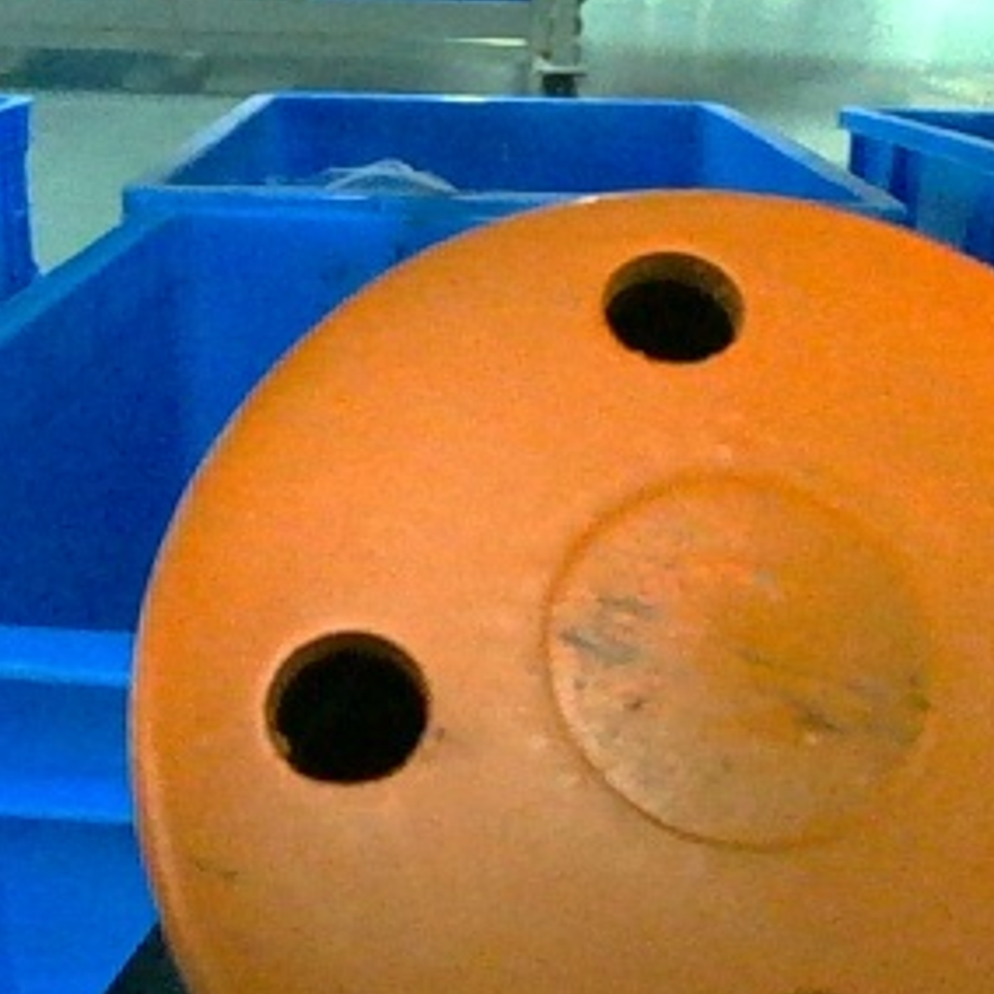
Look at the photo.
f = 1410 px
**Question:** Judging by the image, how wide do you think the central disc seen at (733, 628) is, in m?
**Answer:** Somewhere near 0.020 m.

